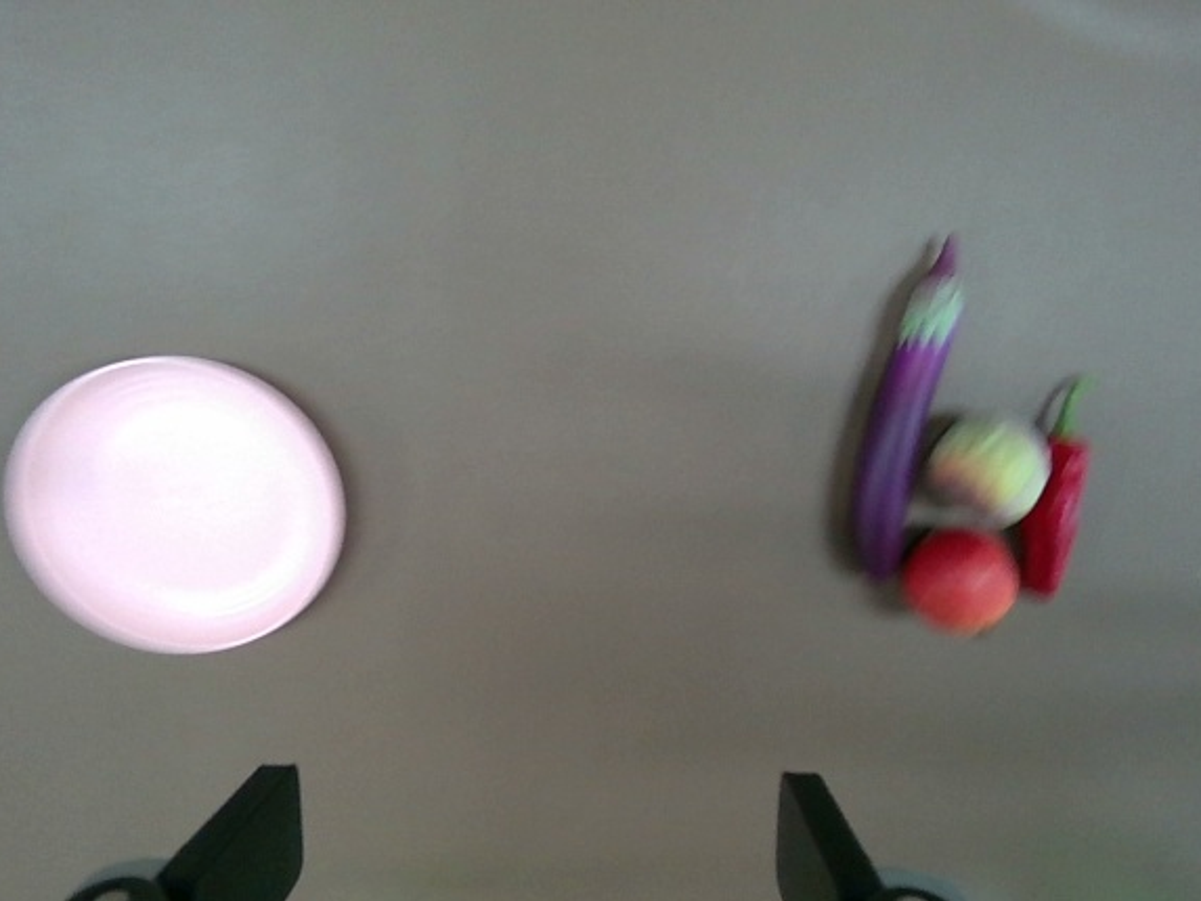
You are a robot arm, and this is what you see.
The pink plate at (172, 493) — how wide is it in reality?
204 millimeters

